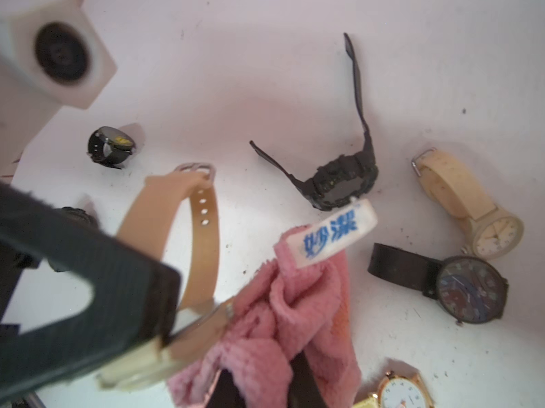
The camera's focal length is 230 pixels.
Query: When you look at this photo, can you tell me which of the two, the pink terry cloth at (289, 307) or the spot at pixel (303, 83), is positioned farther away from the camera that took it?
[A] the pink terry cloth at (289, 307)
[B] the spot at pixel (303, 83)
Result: B
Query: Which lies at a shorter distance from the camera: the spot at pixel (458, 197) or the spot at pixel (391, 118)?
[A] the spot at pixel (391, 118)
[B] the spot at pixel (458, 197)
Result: B
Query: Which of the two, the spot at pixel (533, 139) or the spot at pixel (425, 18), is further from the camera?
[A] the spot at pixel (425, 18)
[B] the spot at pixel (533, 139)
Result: A
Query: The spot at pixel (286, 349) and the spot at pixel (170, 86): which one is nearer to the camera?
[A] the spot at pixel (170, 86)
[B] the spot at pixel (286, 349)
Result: B
